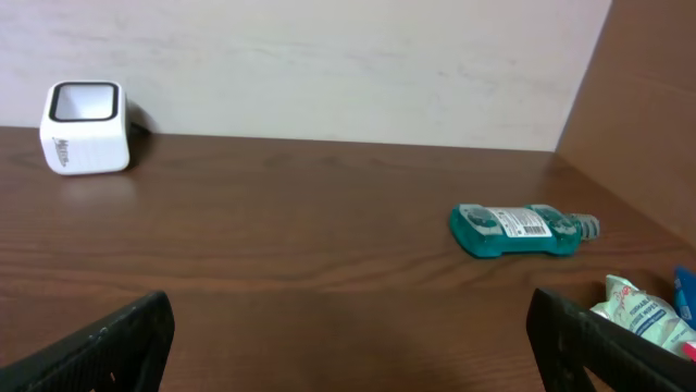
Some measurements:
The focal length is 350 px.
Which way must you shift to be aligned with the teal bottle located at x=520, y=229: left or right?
The teal bottle located at x=520, y=229? right.
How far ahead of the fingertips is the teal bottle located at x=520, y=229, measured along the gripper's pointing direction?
The teal bottle located at x=520, y=229: 27.3 cm.
